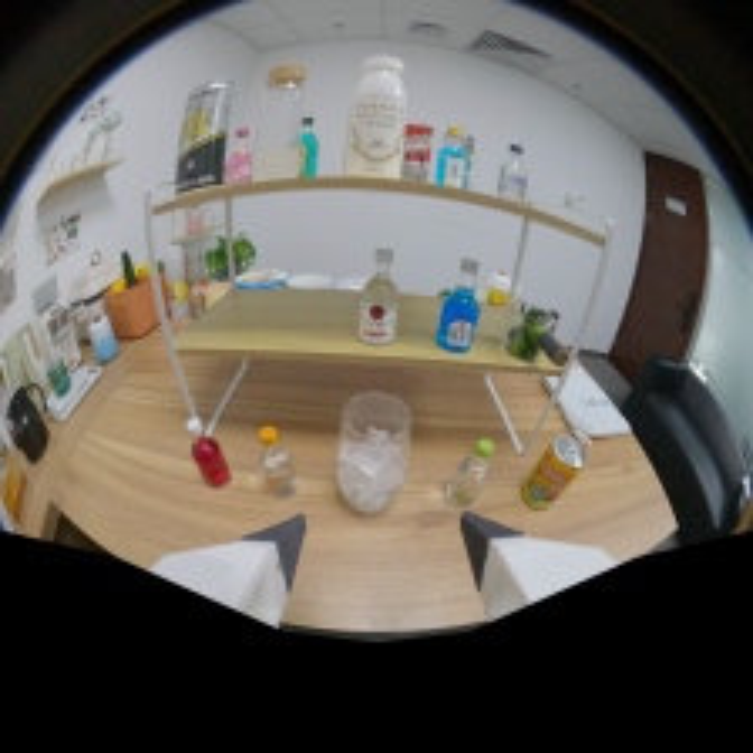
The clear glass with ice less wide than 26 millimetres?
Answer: No
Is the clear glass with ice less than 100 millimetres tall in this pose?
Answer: No
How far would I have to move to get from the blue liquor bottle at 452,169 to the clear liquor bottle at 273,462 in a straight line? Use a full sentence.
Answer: The actual distance between the blue liquor bottle at 452,169 and the clear liquor bottle at 273,462 is close to 390 millimetres.
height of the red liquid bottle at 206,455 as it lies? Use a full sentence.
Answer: The red liquid bottle at 206,455 stands 97 millimetres high.
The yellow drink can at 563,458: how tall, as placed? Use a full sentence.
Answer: The yellow drink can at 563,458 stands 95 millimetres high.
